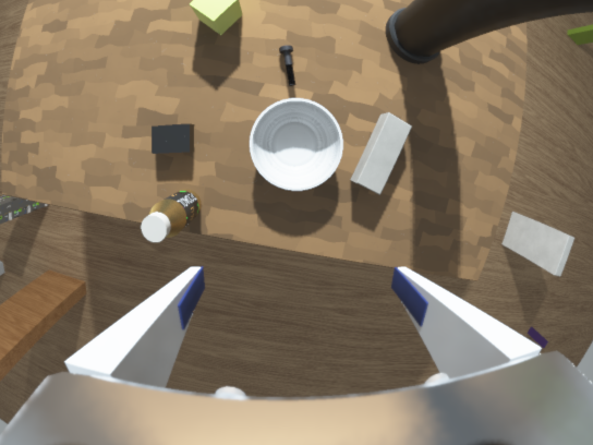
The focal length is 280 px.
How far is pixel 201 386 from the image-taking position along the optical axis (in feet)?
5.29

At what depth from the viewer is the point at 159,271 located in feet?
4.47

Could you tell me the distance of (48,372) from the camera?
1555mm

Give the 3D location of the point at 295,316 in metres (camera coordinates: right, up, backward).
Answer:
(0.001, -0.514, -1.492)

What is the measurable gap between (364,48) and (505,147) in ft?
0.98

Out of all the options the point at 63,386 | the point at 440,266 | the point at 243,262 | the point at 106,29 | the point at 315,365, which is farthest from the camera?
the point at 315,365

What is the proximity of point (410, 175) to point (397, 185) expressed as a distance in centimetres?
2.7

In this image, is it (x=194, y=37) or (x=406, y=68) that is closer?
(x=194, y=37)

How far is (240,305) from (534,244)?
1697 millimetres

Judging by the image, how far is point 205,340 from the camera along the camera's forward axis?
4.930 feet

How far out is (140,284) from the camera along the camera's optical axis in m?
1.38

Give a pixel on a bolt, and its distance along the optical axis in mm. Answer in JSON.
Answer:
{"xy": [288, 62], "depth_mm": 334}

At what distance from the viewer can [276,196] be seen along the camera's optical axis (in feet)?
1.30

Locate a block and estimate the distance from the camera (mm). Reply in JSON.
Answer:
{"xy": [380, 153], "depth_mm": 357}

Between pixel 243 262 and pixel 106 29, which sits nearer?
pixel 106 29

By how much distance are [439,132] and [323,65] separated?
20.2 cm

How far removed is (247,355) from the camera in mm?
1549

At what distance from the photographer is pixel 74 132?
1.117 feet

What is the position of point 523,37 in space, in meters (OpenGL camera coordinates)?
(0.447, 0.358, -0.342)

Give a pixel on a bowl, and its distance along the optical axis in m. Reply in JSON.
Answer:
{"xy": [295, 144], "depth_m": 0.375}

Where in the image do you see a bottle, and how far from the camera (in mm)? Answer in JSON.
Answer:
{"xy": [171, 215], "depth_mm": 292}
